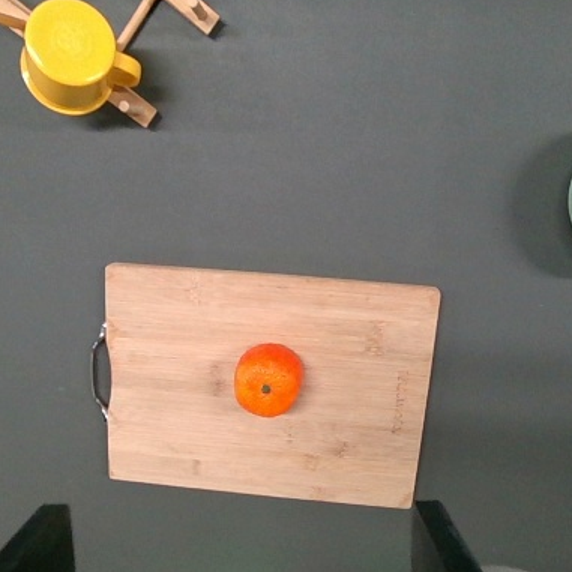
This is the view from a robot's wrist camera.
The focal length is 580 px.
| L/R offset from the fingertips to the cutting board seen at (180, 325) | 91 millimeters to the left. |
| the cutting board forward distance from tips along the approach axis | 426 millimeters. |
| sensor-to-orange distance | 535 millimeters. |
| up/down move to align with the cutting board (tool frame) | 20 millimeters up. |
